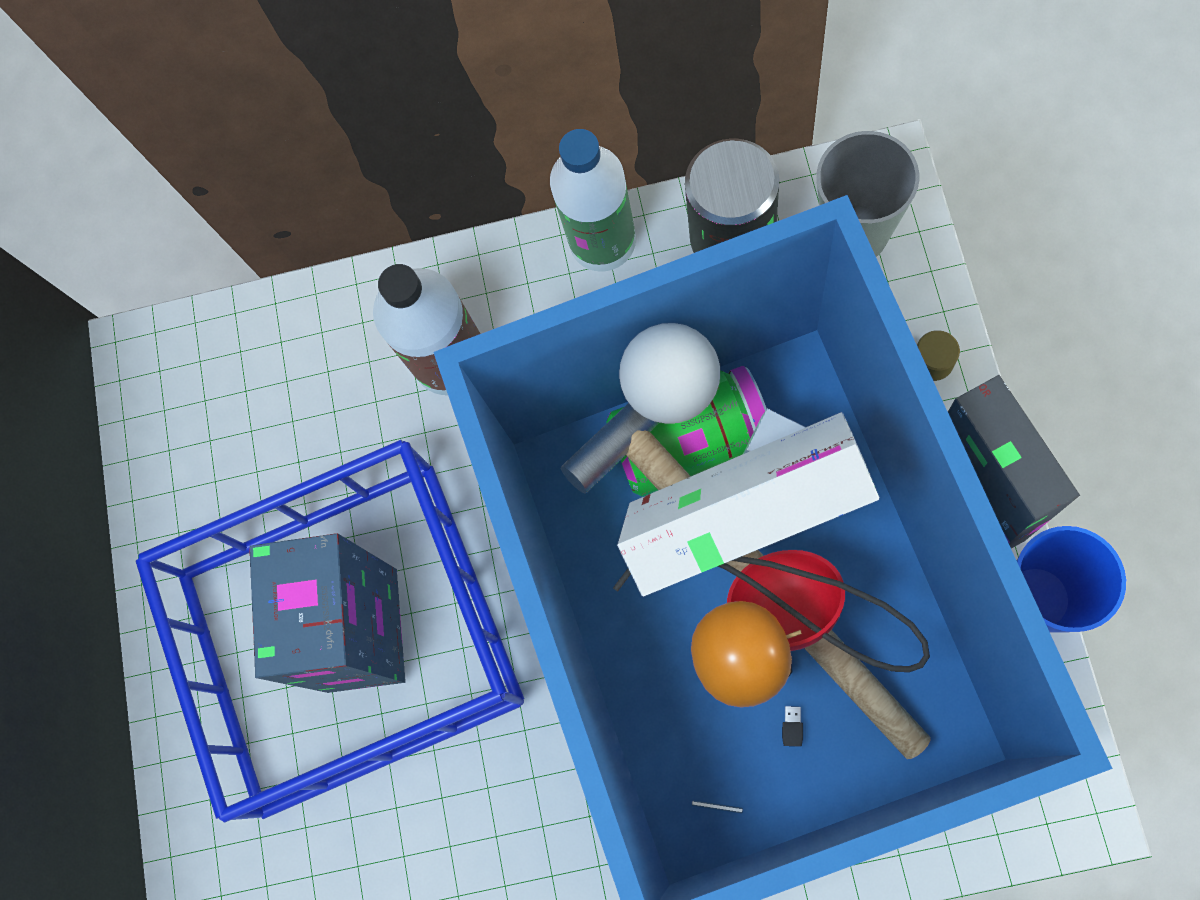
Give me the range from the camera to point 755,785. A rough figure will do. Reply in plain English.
The estimated depth of point 755,785 from the camera is 96 centimetres.

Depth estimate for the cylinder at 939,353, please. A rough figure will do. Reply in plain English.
The range from the camera to the cylinder at 939,353 is 100 centimetres.

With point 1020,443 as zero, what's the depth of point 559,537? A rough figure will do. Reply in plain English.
Measured from the camera, point 559,537 sits behind point 1020,443 by 19 centimetres.

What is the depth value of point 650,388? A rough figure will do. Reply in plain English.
The image puts point 650,388 at a depth of 86 centimetres.

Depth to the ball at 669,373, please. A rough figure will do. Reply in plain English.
The distance from the camera to the ball at 669,373 is 85 centimetres.

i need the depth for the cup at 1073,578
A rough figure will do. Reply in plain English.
From where the picture was taken, the cup at 1073,578 is about 95 centimetres away.

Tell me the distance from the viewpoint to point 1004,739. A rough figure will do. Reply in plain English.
From the lens, point 1004,739 is about 93 centimetres away.

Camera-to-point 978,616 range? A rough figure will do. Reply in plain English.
From the lens, point 978,616 is about 86 centimetres away.

